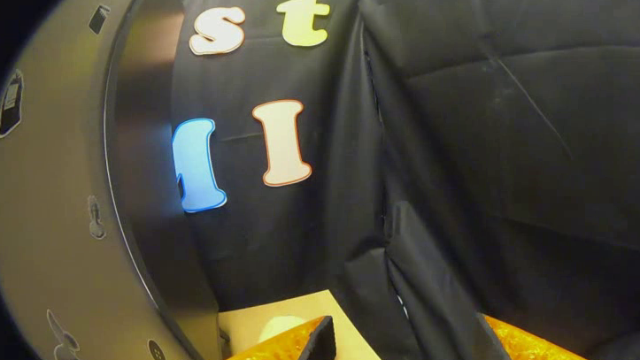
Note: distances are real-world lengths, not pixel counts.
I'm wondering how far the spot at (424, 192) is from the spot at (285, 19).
About 72.9 cm.
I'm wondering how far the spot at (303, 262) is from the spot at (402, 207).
About 36.0 cm.
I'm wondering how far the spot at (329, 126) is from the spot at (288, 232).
About 37.4 cm.
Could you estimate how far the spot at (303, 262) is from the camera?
About 83.7 cm.
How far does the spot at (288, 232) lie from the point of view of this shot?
About 81.3 cm.
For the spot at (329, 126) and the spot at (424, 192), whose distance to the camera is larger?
The spot at (329, 126).
